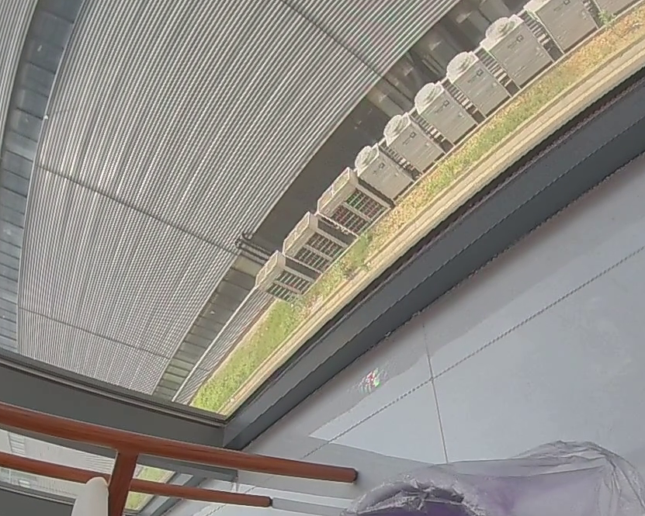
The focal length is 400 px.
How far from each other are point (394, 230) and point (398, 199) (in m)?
0.06

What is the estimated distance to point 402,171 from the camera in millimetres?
591

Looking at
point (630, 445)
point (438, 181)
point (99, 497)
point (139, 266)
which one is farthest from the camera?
point (139, 266)

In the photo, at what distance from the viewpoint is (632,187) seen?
42.0cm

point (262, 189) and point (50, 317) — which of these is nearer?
point (262, 189)

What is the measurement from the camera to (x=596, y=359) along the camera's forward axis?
1.195ft

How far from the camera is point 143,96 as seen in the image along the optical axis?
0.53 metres

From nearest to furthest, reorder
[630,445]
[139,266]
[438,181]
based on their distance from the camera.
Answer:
[630,445] < [438,181] < [139,266]

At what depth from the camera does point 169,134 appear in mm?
572

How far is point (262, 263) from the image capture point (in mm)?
731

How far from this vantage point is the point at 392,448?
1.884 ft

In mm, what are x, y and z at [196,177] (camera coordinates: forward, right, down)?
(620, -187, -123)

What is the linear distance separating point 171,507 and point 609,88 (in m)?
1.92

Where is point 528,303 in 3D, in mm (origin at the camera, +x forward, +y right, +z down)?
(483, 268, 50)

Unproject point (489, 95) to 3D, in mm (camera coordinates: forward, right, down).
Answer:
(498, 205, -223)

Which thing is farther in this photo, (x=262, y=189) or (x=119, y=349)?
(x=119, y=349)

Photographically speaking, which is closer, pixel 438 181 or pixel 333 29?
pixel 333 29

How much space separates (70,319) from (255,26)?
70.9 centimetres

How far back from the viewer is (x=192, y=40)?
1.593ft

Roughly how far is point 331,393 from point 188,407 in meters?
0.49

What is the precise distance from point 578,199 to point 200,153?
52.6 centimetres

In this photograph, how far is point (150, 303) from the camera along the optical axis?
31.70 inches

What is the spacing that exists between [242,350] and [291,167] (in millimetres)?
465
